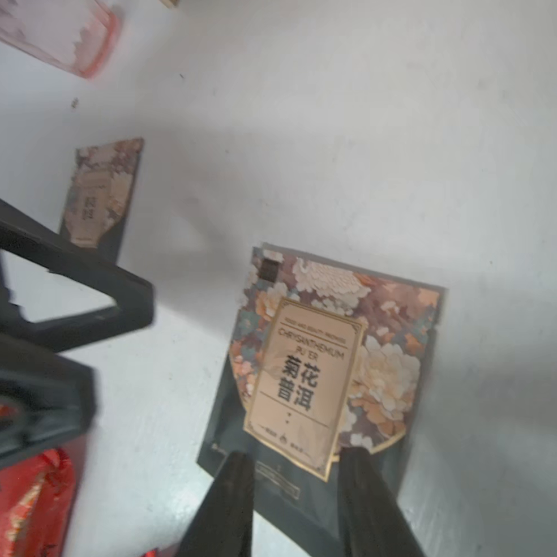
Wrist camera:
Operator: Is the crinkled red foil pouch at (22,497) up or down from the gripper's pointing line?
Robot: down
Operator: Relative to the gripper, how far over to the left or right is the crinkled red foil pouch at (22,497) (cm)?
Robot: left 12.2 centimetres
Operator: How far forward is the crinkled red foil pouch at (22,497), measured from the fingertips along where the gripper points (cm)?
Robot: 5.2 centimetres
